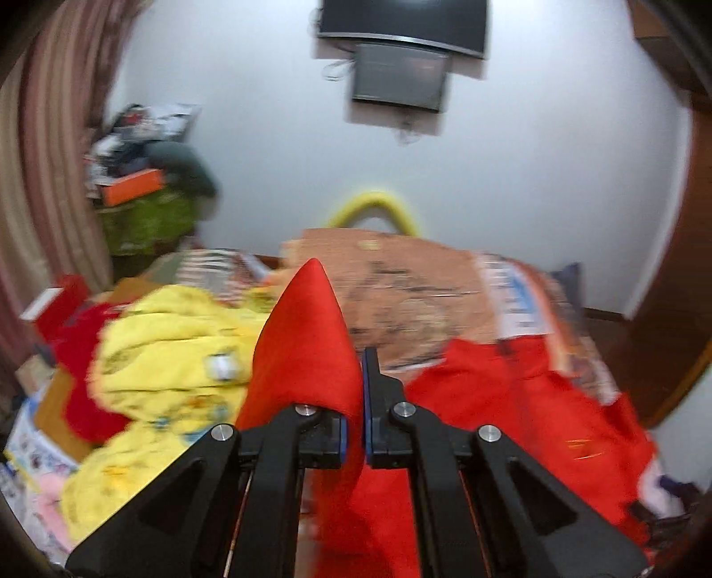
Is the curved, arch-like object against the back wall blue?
No, the arch-like object by the wall is yellow.

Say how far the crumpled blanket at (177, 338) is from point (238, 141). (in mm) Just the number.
1145

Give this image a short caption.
Gripper lifting red fabric in a cluttered room

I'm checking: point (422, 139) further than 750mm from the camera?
yes

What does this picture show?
A black two-fingered gripper holds up a piece of red fabric in a cluttered room, with red and yellow cloth items spread out in front of it and a screen mounted on the pale wall behind.

